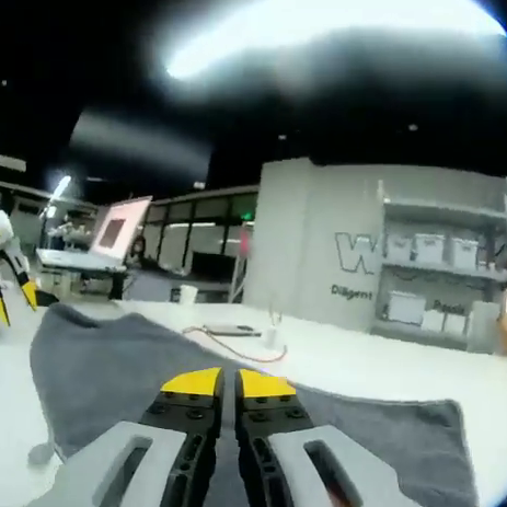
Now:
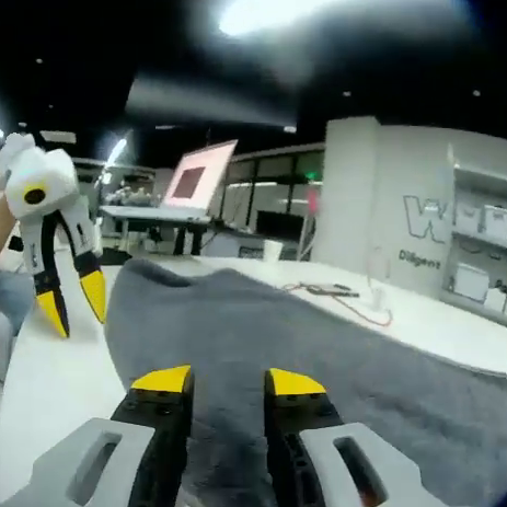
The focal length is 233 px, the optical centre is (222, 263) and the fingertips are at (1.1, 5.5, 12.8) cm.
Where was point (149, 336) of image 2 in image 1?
[58, 367]
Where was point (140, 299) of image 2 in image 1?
[57, 335]
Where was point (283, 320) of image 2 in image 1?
[163, 357]
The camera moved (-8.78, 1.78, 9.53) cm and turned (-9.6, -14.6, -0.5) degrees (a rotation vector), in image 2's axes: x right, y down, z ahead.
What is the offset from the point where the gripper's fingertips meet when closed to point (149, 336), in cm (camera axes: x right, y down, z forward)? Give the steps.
In image 1: (58, 367)
Lens distortion: too large to triangulate
Depth by eye ≈ 22.2 cm
Right of the camera ≈ -7.5 cm
Down from the camera ≈ 7.5 cm
From the fingertips = (right, down, depth) − fingertips = (-7.5, 7.5, 22.2) − (1.1, 5.5, 12.8) = (-8.6, 2.0, 9.4) cm
Would closing now pinch that exact spot? no
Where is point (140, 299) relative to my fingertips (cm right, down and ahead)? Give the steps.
In image 1: (57, 335)
Lens distortion: too large to triangulate
Depth by eye ≈ 31.3 cm
Right of the camera ≈ -11.6 cm
Down from the camera ≈ 5.1 cm
From the fingertips = (right, down, depth) − fingertips = (-11.6, 5.1, 31.3) − (1.1, 5.5, 12.8) = (-12.7, -0.4, 18.5) cm
Would closing now pinch that exact spot? no
